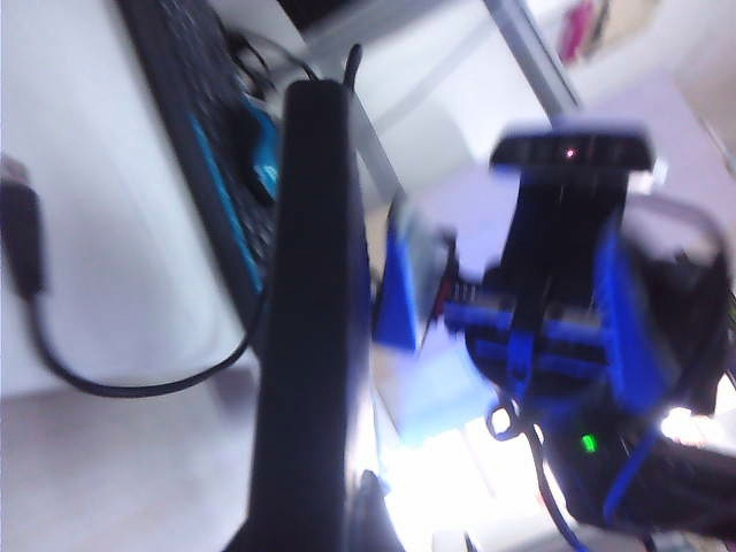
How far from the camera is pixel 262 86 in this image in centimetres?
71.4

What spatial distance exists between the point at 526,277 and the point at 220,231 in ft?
0.633

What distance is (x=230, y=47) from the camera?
0.671 meters

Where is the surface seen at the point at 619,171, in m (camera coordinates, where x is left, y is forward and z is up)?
(-0.106, 0.229, 0.046)

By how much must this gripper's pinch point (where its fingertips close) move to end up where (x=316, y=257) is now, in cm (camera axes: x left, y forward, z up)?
(0.2, -0.1, 4.2)

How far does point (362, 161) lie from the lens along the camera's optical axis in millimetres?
787

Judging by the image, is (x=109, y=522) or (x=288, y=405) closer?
(x=288, y=405)

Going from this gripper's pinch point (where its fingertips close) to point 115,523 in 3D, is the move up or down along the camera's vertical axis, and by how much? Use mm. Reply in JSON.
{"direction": "down", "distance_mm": 76}

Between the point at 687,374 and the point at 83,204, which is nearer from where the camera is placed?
the point at 687,374

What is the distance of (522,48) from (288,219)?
0.762 metres

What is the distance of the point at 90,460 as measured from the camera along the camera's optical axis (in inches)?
9.62

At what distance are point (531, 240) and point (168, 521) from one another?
0.234 m

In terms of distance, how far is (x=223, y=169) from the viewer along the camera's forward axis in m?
0.349

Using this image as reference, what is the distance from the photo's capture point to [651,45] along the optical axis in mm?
1503

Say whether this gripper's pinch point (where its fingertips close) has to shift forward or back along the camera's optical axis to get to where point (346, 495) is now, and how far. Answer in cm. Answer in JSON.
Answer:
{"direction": "back", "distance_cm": 1.8}

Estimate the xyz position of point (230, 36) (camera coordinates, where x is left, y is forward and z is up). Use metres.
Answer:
(0.192, 0.683, 0.314)

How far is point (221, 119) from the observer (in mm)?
384

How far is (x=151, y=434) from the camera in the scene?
0.291 m

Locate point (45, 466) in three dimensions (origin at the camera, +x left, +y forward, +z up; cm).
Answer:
(14.1, 22.2, -8.0)

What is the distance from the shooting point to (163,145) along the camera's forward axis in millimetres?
336

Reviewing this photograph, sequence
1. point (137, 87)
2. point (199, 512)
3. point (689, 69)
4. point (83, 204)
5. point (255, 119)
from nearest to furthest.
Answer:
point (83, 204) < point (199, 512) < point (137, 87) < point (255, 119) < point (689, 69)

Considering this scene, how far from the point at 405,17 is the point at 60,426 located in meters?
0.739

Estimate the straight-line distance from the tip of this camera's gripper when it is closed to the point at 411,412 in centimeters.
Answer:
65.1

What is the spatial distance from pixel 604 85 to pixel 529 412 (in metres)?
1.641

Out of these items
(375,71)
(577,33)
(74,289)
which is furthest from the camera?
(577,33)

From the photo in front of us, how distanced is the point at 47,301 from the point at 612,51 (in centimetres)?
157.3

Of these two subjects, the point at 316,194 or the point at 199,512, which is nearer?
the point at 316,194
